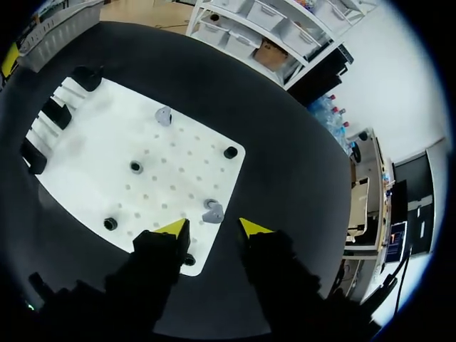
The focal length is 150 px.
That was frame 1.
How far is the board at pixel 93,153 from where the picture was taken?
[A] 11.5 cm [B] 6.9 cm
[A] 11.5 cm
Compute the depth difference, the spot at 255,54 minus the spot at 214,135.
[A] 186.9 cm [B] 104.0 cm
[B] 104.0 cm
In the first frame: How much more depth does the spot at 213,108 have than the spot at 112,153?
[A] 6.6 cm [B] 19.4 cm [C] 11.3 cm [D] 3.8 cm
[A] 6.6 cm
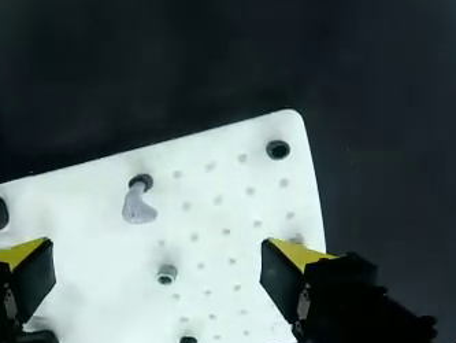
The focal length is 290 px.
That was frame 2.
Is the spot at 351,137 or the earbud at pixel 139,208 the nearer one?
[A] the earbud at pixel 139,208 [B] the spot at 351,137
[A] the earbud at pixel 139,208
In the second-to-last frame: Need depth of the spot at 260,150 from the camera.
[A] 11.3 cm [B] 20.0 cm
[B] 20.0 cm
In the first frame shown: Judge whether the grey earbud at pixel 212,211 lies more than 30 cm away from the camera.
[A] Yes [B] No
[B] No
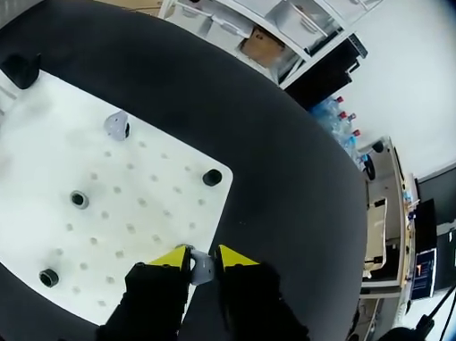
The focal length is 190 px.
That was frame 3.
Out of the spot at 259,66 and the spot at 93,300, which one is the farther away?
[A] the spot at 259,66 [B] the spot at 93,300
[A] the spot at 259,66
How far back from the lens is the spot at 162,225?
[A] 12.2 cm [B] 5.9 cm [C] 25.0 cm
[A] 12.2 cm
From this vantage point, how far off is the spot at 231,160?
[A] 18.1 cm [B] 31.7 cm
[A] 18.1 cm
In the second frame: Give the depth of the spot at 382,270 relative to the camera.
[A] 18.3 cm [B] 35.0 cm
[A] 18.3 cm
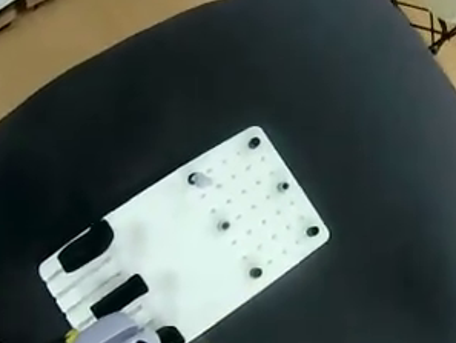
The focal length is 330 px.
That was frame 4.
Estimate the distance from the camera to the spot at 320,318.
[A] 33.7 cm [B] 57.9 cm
[A] 33.7 cm
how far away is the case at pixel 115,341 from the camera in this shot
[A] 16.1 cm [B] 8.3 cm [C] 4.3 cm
[A] 16.1 cm
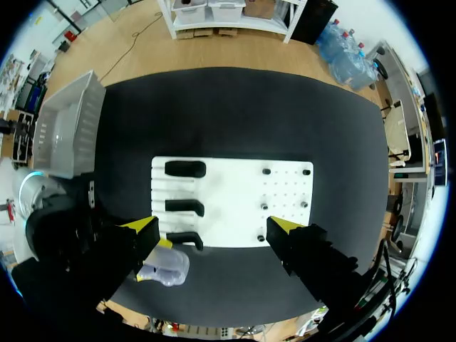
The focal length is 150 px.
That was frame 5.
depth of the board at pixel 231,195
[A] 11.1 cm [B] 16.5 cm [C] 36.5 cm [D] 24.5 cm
[D] 24.5 cm
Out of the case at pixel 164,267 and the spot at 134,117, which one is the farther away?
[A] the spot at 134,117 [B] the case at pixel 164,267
[A] the spot at 134,117
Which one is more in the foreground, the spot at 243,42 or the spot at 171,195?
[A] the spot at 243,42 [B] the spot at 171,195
[B] the spot at 171,195
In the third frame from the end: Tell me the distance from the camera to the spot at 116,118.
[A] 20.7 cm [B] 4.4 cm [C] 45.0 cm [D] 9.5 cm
[D] 9.5 cm
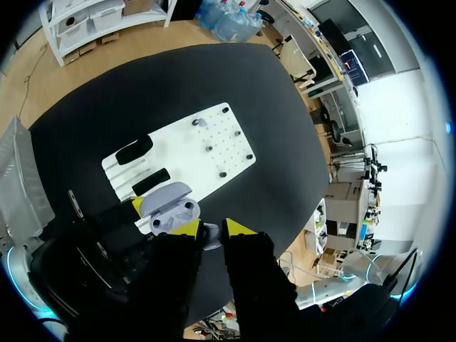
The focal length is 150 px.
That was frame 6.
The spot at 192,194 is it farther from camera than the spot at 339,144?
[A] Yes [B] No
[B] No
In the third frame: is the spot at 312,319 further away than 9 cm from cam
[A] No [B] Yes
[B] Yes
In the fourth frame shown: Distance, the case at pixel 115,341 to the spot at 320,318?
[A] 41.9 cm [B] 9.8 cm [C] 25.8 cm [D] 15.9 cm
[C] 25.8 cm
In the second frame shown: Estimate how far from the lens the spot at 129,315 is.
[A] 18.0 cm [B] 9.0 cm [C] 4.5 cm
[A] 18.0 cm
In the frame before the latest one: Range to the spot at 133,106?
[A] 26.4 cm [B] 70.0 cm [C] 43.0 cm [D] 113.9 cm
[A] 26.4 cm
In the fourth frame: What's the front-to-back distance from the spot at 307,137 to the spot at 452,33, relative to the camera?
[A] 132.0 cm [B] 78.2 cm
[B] 78.2 cm
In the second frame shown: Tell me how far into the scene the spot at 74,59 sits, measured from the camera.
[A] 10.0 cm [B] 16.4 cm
[B] 16.4 cm
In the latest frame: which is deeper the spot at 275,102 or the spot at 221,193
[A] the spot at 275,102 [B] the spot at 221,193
[A] the spot at 275,102
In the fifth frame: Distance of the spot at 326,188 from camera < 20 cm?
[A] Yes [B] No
[B] No
